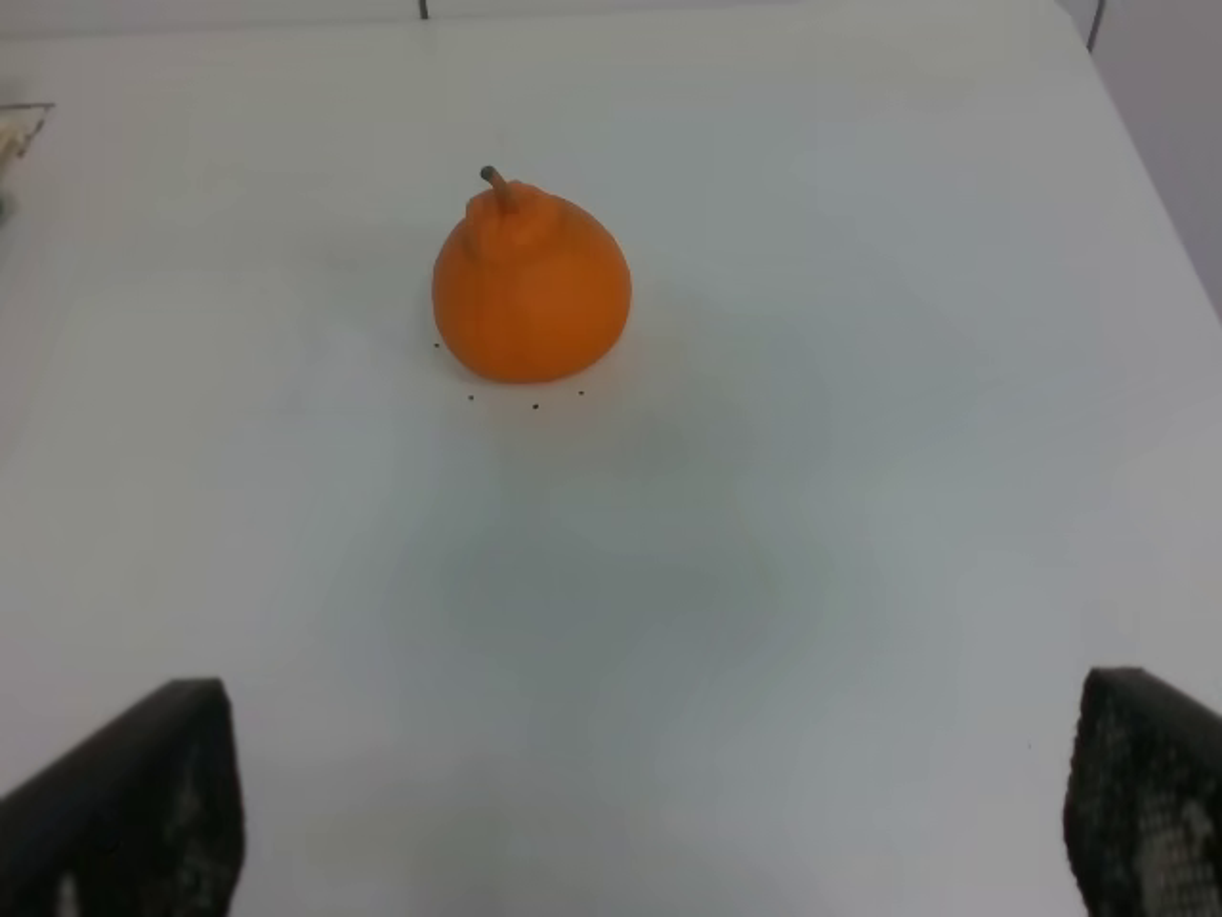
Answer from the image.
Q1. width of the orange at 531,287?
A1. ~8.3 centimetres.

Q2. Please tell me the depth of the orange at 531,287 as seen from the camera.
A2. ~46.3 centimetres.

